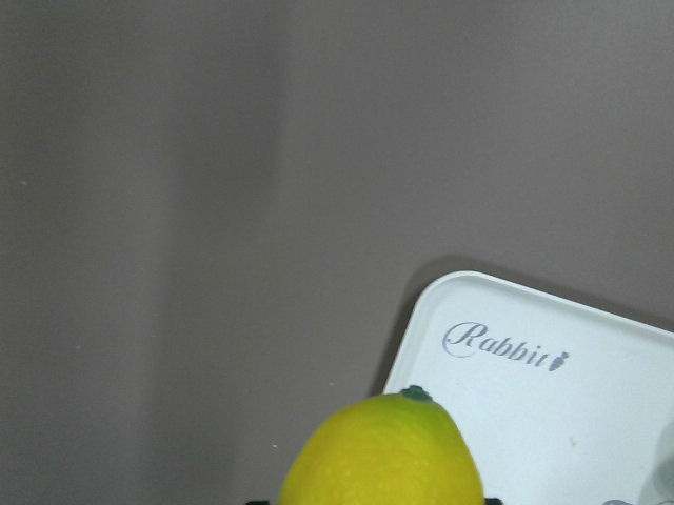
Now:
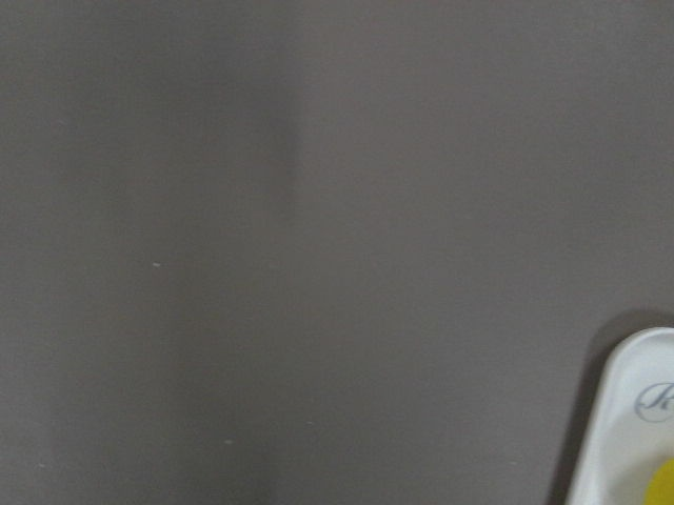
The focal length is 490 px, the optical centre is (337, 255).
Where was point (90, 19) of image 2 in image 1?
out of view
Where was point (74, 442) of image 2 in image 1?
[18, 354]
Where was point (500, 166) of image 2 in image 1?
[388, 134]
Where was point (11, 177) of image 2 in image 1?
out of view
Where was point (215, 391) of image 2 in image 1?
[139, 316]
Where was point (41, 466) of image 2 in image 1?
out of view
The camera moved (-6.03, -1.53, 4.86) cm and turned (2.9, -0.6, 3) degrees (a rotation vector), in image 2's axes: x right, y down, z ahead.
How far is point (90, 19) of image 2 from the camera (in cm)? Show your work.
Same point in image 1: out of view, so can't triangulate
Estimated depth ≈ 27.6 cm
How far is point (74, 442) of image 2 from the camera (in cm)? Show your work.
Same point in image 1: (18, 354)
Lens distortion: small
Corrected for the turn = (18, 354) rotated by (-2.9, 0.6, -3) degrees = (28, 396)
Disparity in x = 28 − 74 = -46 px
Pixels from centre = 28 − 337 = -309 px
Depth = (focal length × move right − pixels from centre × move ahead) / disparity = (490 × (-6.03) − (-309) × 4.86) / (-46) = (-2954.7 − (-1501.74)) / (-46) = -1452.96 / (-46) = 31.6 cm
